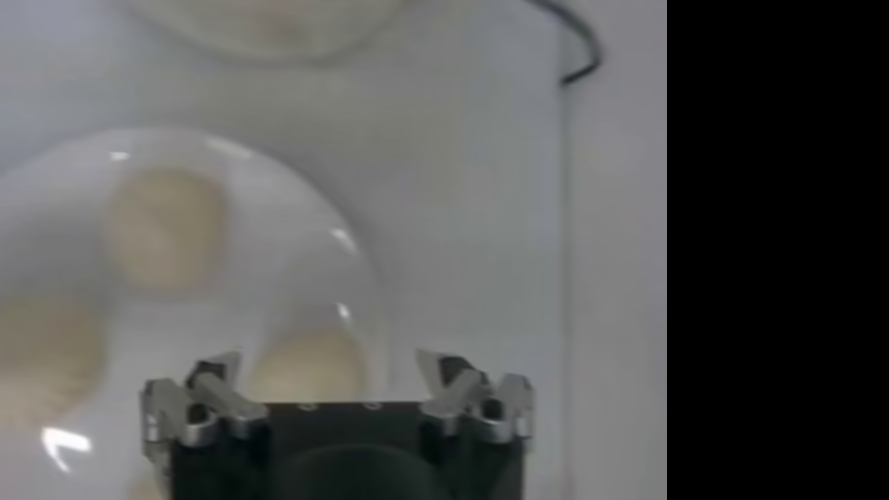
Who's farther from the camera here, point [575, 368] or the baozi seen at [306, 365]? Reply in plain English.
Looks like point [575, 368].
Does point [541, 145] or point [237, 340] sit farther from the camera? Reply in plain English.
That's point [541, 145].
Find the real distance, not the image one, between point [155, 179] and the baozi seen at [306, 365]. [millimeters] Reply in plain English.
Around 172 millimetres, point to point.
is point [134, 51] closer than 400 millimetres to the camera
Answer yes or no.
Yes
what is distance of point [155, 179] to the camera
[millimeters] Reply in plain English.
It's 307 millimetres away.
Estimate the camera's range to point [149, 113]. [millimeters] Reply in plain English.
Close to 323 millimetres.
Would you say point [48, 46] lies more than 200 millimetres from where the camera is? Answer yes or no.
Yes
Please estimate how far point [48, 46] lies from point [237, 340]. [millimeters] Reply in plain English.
Around 246 millimetres.
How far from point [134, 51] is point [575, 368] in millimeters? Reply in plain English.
Approximately 453 millimetres.
